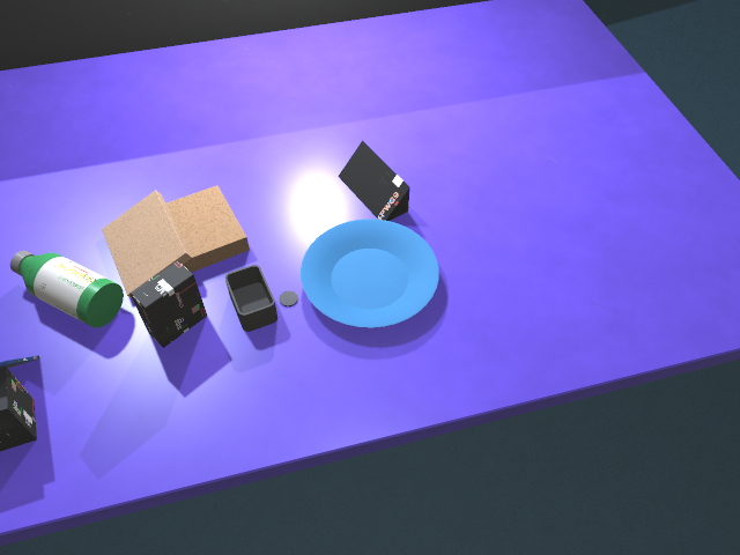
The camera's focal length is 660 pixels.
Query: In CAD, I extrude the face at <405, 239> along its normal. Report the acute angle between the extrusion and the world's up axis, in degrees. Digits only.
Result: 25
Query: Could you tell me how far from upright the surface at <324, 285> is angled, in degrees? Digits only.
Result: 65
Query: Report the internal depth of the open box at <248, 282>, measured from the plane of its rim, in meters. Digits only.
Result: 0.033
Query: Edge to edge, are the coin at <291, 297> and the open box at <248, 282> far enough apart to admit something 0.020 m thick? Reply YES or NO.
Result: NO
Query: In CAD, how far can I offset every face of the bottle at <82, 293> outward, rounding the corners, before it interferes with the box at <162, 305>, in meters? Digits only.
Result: 0.053
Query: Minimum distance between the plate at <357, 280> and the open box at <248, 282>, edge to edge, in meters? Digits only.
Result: 0.040
